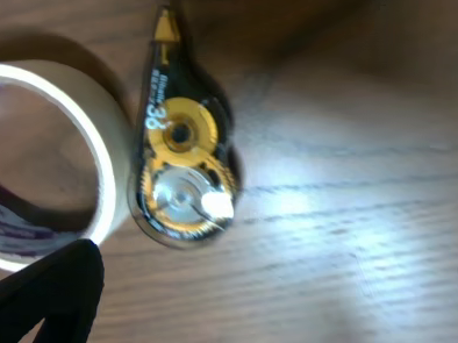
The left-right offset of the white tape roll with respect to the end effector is 12.3 cm to the left.
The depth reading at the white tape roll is 16.8 cm.
